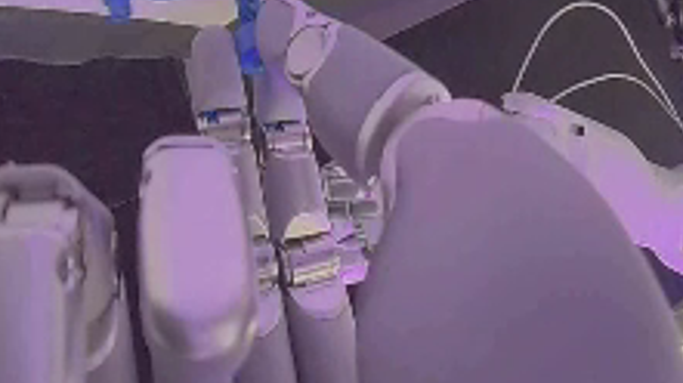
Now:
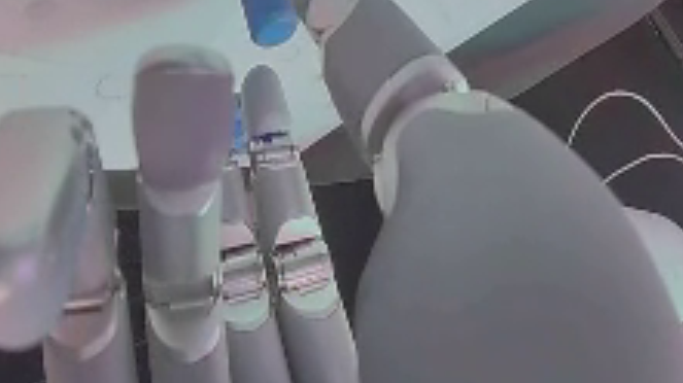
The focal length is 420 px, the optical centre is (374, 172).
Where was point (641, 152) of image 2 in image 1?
[606, 69]
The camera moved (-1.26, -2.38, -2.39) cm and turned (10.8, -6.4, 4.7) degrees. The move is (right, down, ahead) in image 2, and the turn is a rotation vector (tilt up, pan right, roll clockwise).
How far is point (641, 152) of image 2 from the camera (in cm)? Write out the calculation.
In image 1: (606, 69)
Lens distortion: too large to triangulate
Depth ≈ 68.9 cm
